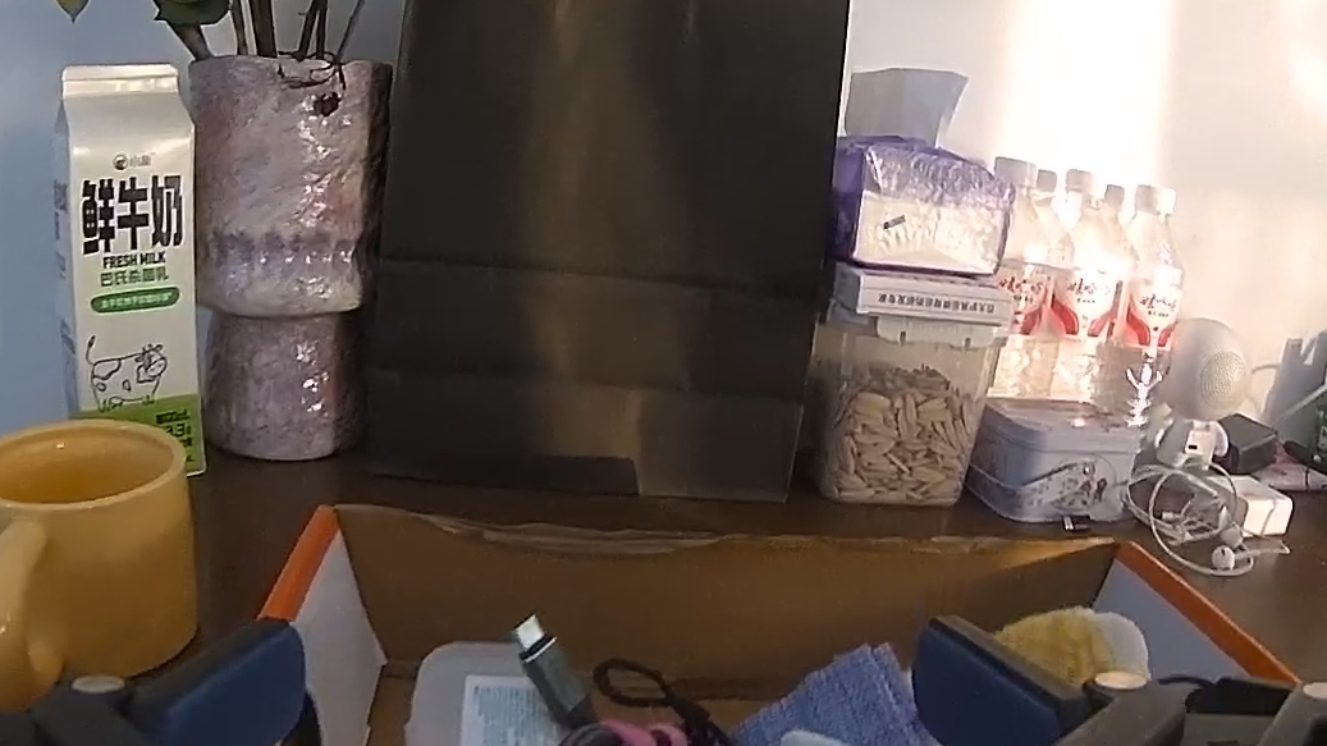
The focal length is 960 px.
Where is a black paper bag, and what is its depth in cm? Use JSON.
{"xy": [613, 117], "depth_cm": 53.0}
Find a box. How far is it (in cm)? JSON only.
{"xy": [378, 585], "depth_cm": 34.8}
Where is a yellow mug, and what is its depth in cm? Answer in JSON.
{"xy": [79, 509], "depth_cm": 30.2}
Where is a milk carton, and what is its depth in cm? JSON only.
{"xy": [122, 192], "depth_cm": 45.6}
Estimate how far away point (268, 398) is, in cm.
55.6
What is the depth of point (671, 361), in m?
0.561
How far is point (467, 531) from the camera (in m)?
0.344
